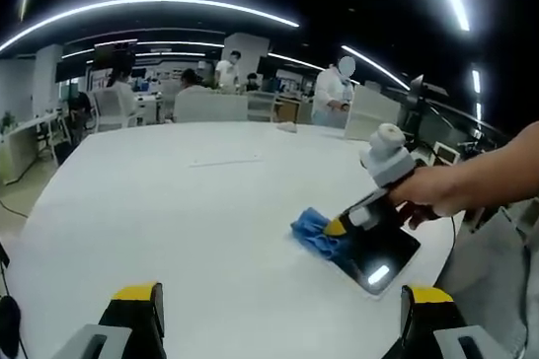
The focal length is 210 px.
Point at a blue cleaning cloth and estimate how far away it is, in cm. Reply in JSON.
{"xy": [309, 226], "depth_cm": 35.8}
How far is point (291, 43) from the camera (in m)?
4.730
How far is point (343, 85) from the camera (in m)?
1.632
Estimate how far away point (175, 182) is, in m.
0.486
